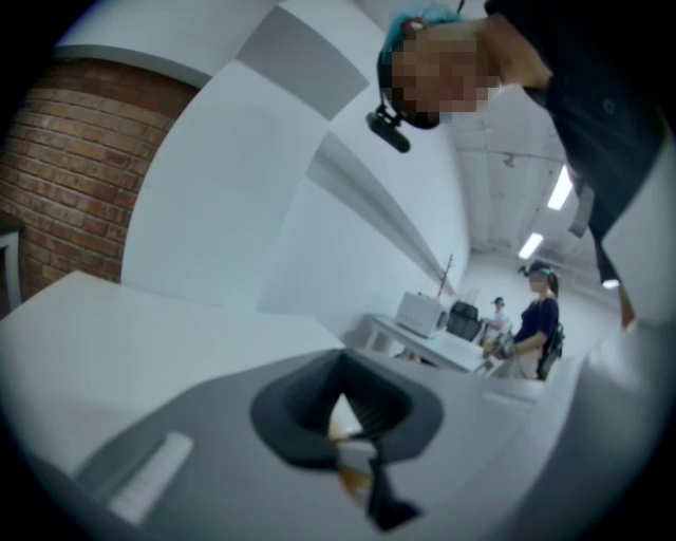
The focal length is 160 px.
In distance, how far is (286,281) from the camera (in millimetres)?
696

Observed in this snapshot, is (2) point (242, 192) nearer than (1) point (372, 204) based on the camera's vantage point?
Yes

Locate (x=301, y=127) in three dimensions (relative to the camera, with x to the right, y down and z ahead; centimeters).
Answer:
(-11.6, -44.4, 39.0)

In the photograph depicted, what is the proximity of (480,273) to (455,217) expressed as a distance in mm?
3006

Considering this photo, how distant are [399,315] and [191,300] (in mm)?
1118

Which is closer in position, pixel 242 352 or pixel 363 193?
pixel 242 352

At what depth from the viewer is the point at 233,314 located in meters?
0.394

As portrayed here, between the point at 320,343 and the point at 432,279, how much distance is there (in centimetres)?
220.7

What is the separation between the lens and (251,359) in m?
0.270

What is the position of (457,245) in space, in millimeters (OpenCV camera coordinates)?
(1957, -394, 2245)

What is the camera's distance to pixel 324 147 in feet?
1.912

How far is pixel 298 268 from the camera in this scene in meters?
0.719

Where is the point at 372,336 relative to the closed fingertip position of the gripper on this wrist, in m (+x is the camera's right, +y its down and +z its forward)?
(0.216, 0.395, 0.895)

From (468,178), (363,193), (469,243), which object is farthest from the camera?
(469,243)

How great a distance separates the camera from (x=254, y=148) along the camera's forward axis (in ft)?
1.098

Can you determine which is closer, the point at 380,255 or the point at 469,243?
the point at 380,255

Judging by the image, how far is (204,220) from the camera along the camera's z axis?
31.5cm

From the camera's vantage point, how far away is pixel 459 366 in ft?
1.980

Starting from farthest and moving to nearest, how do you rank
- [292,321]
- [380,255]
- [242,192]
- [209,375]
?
1. [380,255]
2. [292,321]
3. [242,192]
4. [209,375]

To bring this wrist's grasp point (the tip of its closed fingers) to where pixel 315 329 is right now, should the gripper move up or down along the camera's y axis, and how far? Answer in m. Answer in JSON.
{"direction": "down", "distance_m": 0.150}

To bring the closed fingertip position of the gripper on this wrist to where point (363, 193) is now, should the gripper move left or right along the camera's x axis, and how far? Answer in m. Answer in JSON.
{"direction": "right", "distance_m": 0.134}

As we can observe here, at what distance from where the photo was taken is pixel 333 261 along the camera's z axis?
2.758 ft

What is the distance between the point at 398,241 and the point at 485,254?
14.220ft

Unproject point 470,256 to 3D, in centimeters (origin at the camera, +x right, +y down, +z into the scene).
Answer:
(379.1, -38.5, 380.4)

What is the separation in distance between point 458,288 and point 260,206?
4.980 meters

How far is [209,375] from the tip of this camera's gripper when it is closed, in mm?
257

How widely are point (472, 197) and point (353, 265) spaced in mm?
2852
